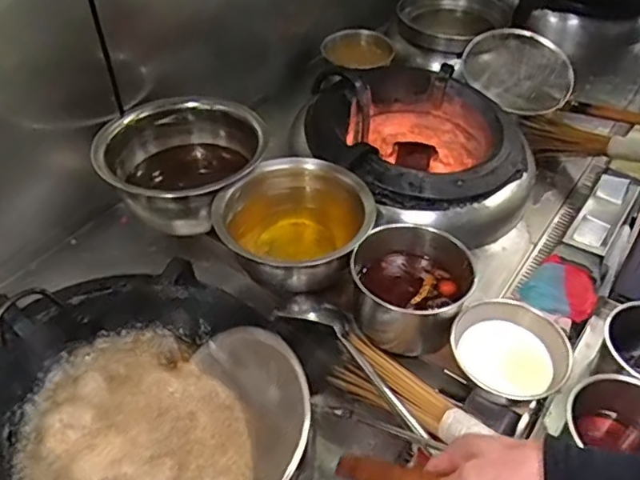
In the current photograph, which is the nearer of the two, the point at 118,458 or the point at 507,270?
the point at 118,458

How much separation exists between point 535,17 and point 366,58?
2.295ft

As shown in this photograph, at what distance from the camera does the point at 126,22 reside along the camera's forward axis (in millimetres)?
1260

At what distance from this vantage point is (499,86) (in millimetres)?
1527

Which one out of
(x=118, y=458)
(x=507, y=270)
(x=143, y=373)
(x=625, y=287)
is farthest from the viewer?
(x=625, y=287)

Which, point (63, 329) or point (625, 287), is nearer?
point (63, 329)

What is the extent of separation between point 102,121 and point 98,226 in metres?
0.221

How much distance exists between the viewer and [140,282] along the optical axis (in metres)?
0.900

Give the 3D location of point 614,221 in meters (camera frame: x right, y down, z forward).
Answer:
(0.585, -0.037, 1.140)

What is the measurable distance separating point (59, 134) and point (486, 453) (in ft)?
3.140

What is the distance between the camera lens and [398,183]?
43.72 inches

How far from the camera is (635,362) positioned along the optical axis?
3.093 feet

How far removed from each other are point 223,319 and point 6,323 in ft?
1.003

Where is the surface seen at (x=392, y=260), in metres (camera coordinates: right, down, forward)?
(0.122, 0.034, 0.971)

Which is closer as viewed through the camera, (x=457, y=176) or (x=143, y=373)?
(x=143, y=373)

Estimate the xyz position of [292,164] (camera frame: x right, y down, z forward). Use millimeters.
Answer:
(-49, -134, 1021)

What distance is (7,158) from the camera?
3.526 ft

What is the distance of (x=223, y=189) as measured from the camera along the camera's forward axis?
1.000 meters

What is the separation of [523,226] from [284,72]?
74.9cm

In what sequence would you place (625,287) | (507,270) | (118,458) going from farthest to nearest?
1. (625,287)
2. (507,270)
3. (118,458)

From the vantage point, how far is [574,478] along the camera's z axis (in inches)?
17.43

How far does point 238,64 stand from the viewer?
1.501m

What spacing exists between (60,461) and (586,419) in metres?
0.744
